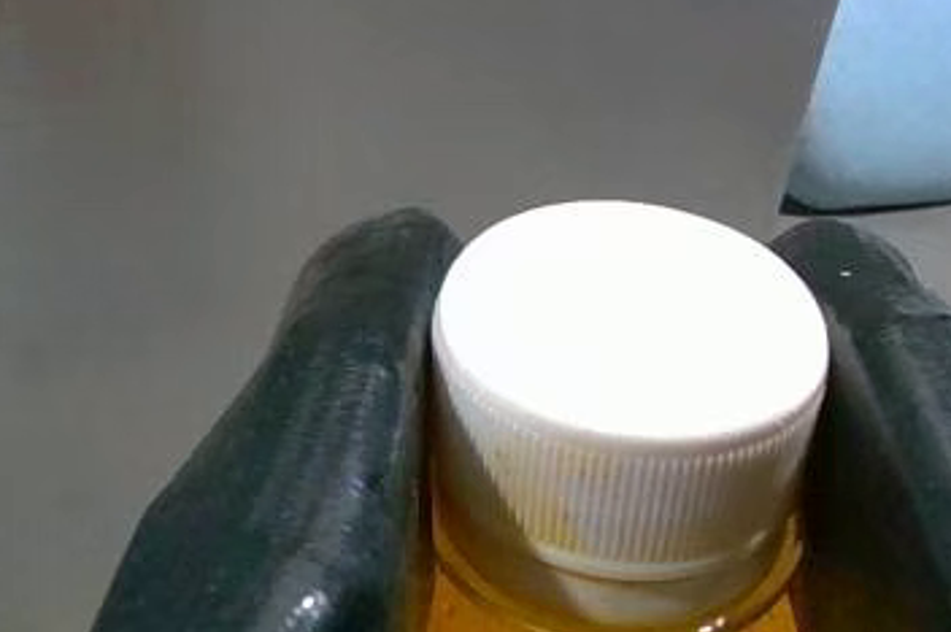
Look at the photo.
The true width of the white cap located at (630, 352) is 2.5cm.
